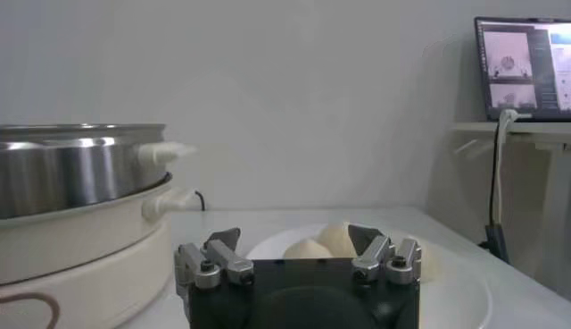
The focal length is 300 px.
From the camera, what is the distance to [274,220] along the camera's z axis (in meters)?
0.68

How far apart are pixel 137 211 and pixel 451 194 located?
78.1 cm

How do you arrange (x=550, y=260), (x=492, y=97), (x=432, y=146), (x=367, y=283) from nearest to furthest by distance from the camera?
1. (x=367, y=283)
2. (x=550, y=260)
3. (x=492, y=97)
4. (x=432, y=146)

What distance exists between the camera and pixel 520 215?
77.9 cm

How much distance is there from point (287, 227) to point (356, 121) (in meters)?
0.32

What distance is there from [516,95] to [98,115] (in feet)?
3.24

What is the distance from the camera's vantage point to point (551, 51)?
2.318 ft

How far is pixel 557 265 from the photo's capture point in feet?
1.70

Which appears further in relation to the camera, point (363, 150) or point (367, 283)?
point (363, 150)

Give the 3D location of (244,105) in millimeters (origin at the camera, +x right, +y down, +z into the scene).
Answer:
(-104, -155, 706)

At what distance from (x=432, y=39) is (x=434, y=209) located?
1.451 feet

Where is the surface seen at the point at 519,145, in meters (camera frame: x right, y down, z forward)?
(0.595, -0.062, 0.744)

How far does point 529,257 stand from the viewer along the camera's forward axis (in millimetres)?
798

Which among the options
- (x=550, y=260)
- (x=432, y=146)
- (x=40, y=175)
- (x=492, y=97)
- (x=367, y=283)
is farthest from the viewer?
(x=432, y=146)

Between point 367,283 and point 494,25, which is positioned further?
point 494,25

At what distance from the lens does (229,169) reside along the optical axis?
726mm

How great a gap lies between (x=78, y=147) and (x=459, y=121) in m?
0.83

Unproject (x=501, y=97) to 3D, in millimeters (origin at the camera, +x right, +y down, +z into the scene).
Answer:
(501, -169, 679)

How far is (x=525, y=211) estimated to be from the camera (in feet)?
2.55

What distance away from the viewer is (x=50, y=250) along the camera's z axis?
0.26 metres

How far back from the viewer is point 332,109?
0.73 metres

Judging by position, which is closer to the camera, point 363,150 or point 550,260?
point 550,260

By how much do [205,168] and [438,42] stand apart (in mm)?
659
